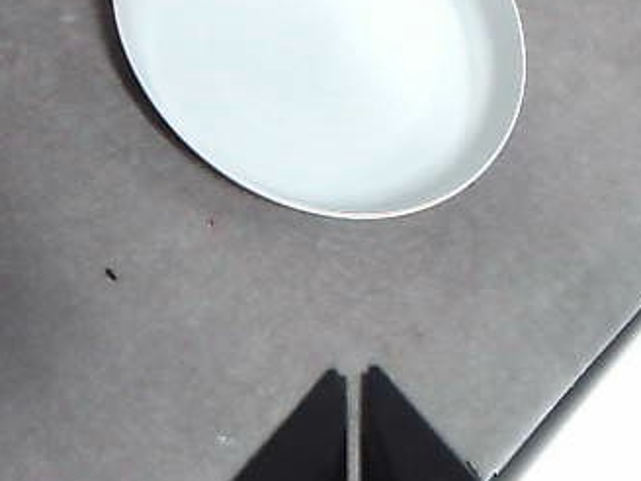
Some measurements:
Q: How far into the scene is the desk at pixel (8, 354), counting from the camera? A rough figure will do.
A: The desk at pixel (8, 354) sits about 0.31 metres away.
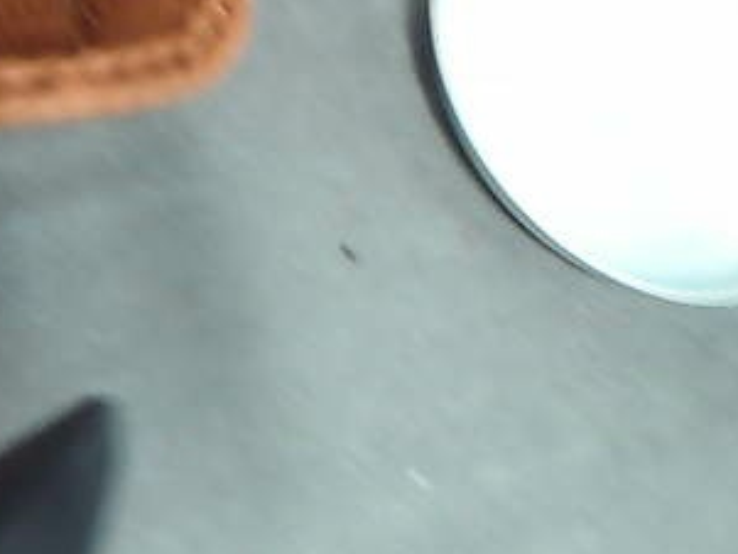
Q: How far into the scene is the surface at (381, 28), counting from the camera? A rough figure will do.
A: The surface at (381, 28) sits about 0.39 metres away.
